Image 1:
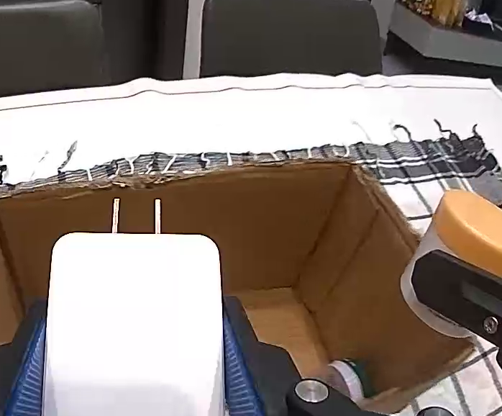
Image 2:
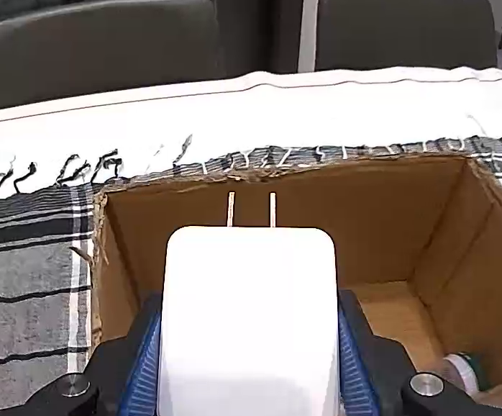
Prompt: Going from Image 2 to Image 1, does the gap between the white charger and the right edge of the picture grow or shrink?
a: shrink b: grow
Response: b

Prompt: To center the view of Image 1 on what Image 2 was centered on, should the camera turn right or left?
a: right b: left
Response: b

